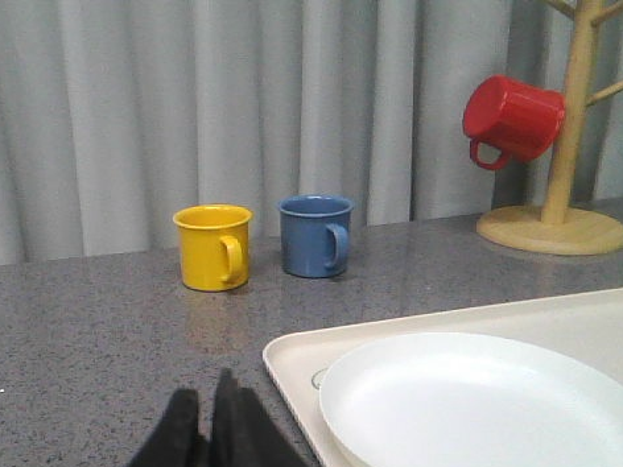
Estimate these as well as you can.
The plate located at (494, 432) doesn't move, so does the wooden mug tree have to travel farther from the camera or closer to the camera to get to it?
closer

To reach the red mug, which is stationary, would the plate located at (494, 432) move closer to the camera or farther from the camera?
farther

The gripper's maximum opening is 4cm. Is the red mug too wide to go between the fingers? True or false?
true

